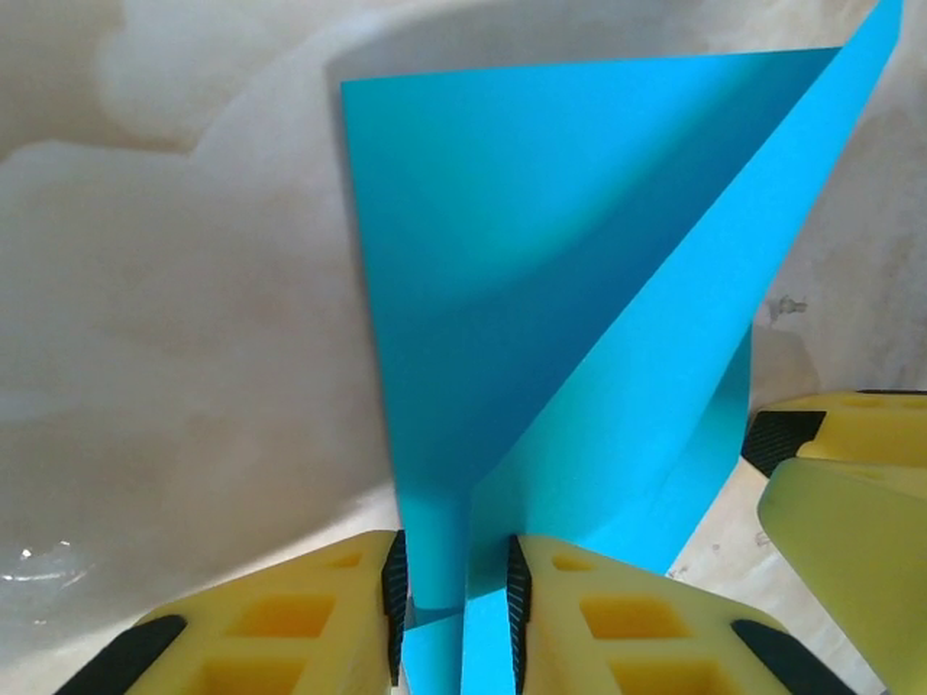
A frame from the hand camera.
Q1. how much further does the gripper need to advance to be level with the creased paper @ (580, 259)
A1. Roughly 0.5 in.

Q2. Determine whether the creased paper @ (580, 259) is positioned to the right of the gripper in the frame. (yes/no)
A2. Yes.

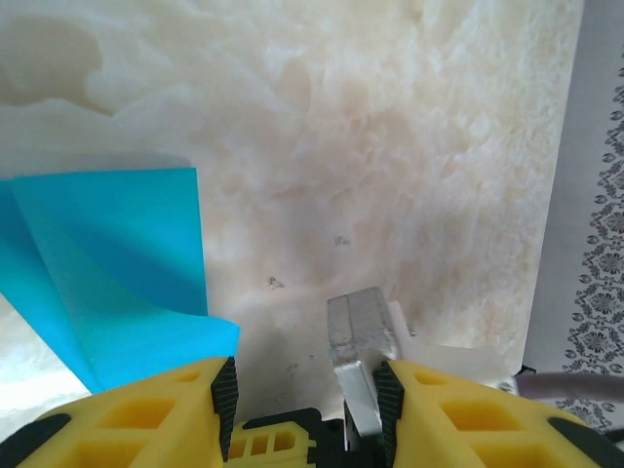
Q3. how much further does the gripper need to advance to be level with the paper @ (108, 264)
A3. Roughly 2.0 in.

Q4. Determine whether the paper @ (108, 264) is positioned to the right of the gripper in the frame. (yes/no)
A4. No.

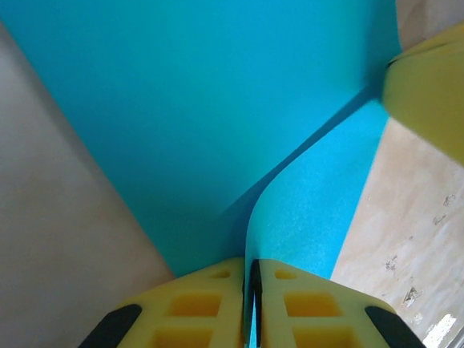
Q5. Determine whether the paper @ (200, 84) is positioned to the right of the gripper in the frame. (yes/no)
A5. No.

